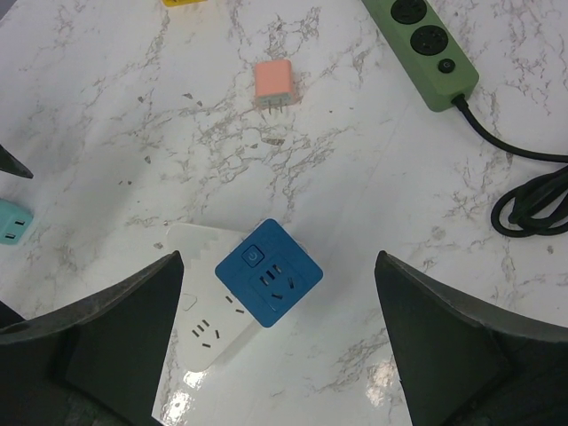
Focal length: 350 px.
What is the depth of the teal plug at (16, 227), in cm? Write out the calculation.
Physical size ≈ 4.5 cm
Edge pixels: (16, 205), (16, 243)
Size in the image = 243 - 205 = 38 px
Distance from the camera = focal length × physical size / size in the image = 350 × 4.5 / 38 = 41.4 cm
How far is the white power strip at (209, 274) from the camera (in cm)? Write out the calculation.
Physical size ≈ 11.4 cm
Edge pixels: (205, 227), (218, 355)
Size in the image = √((218 - 205)² + (355 - 227)²) = 129 px
Distance from the camera = focal length × physical size / size in the image = 350 × 11.4 / 129 = 30.9 cm
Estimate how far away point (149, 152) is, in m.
0.406
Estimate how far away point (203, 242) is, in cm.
31.7
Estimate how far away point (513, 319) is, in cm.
7.8
